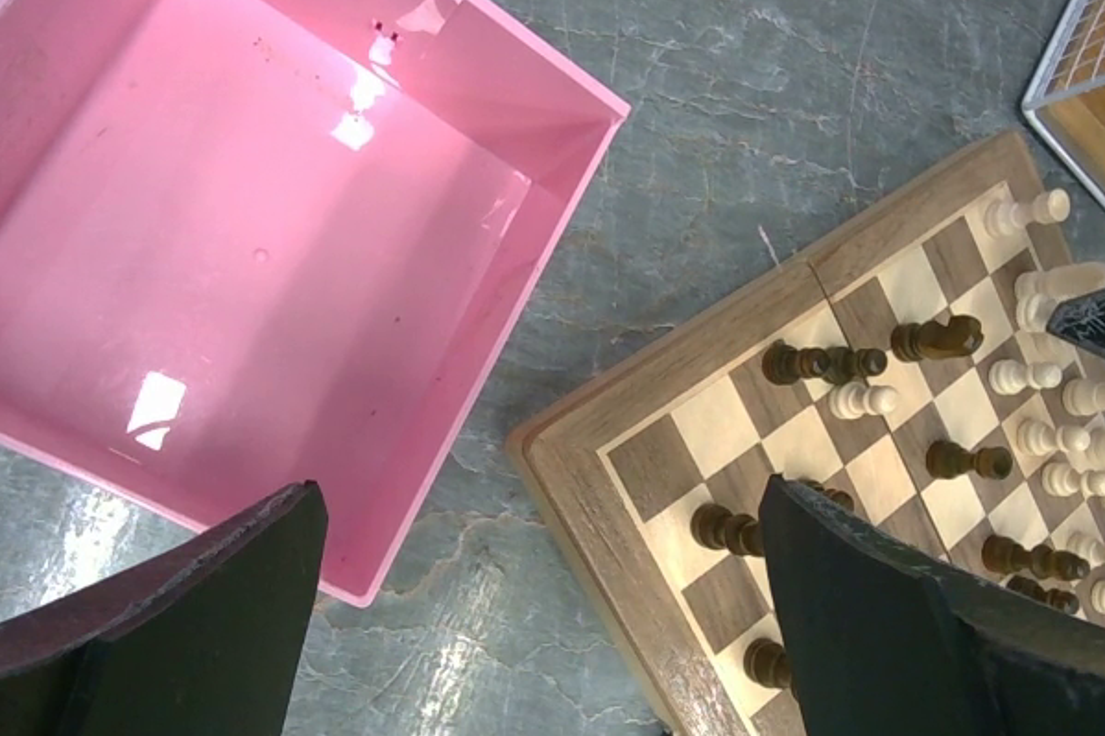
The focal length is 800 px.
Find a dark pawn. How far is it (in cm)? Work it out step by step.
Position in the image: (932, 340)
Opposite edges: (891, 343), (983, 333)
Span in the image = sqrt((983 - 891)^2 + (343 - 333)^2) = 93 px
Real span: about 3.7 cm
Depth = focal length * real span / span in the image = 800 * 3.7 / 93 = 31.8 cm
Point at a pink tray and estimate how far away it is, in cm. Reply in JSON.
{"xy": [178, 257], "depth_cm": 26.2}
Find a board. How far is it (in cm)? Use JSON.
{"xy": [672, 438], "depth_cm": 30.2}
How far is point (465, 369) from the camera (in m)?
0.246
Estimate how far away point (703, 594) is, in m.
0.306
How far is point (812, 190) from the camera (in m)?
0.358
